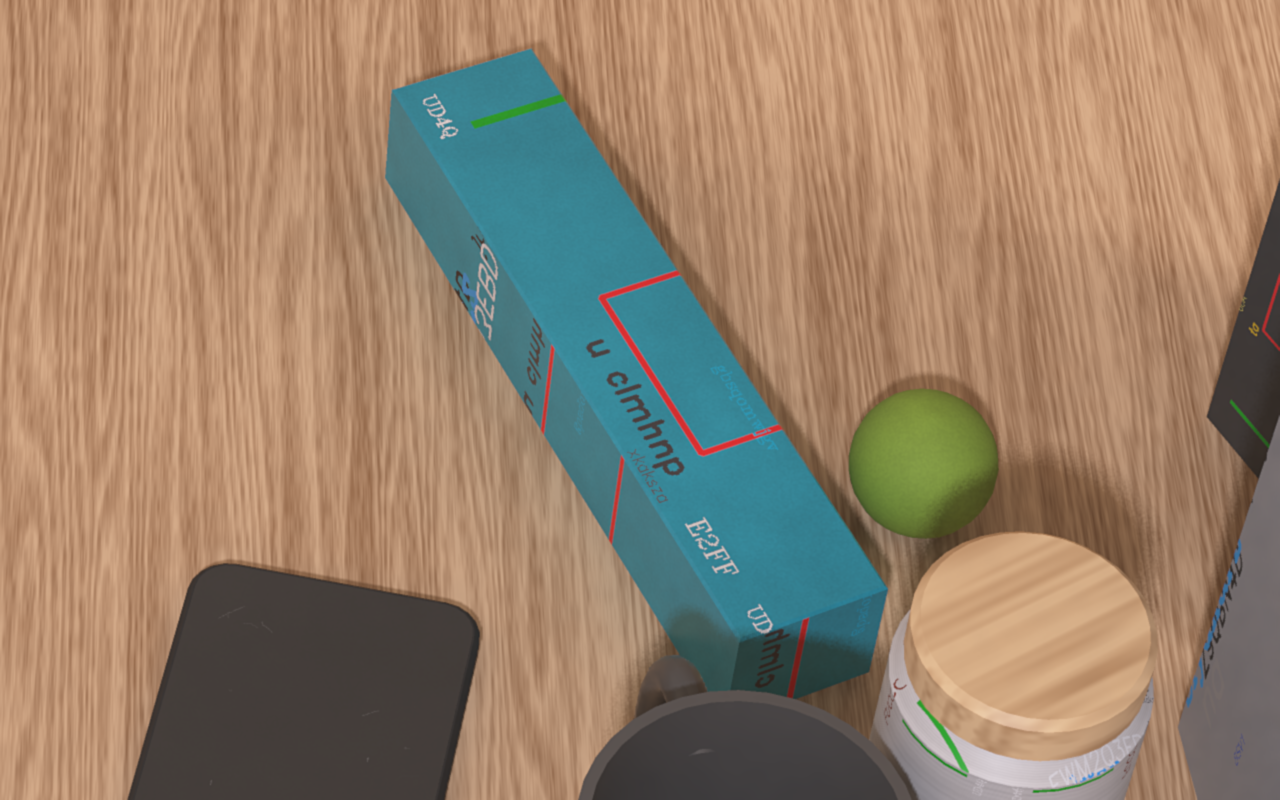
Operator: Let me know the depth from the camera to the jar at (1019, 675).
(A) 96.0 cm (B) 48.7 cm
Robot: A
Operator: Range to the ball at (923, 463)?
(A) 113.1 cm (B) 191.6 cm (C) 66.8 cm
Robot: A
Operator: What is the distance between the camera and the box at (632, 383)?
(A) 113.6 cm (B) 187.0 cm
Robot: A
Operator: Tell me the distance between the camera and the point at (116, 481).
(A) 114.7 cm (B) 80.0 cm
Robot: A
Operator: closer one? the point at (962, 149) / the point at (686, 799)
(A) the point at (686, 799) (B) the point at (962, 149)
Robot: A
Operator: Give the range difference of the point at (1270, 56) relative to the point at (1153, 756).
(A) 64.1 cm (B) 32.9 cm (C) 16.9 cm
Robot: C
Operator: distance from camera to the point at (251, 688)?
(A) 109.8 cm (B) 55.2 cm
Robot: A
